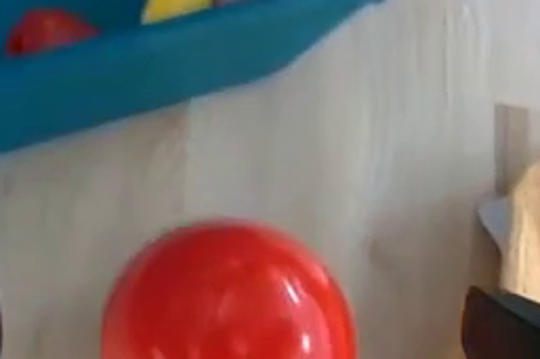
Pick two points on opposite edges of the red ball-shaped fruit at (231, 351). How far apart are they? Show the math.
Actual size ≈ 5.1 cm
Endpoints: (101, 351), (354, 351)
Size in pixels = 354 − 101 = 253 px
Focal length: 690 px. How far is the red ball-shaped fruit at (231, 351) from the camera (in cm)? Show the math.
Distance = focal length × actual size ÷ size in pixels = 690 × 5.1 ÷ 253 = 13.9 cm
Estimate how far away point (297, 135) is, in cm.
18.6
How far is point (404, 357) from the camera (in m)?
0.18
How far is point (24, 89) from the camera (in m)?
0.12
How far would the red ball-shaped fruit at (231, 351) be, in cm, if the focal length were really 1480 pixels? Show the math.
Distance = focal length × actual size ÷ size in pixels = 1480 × 5.1 ÷ 253 = 29.8 cm
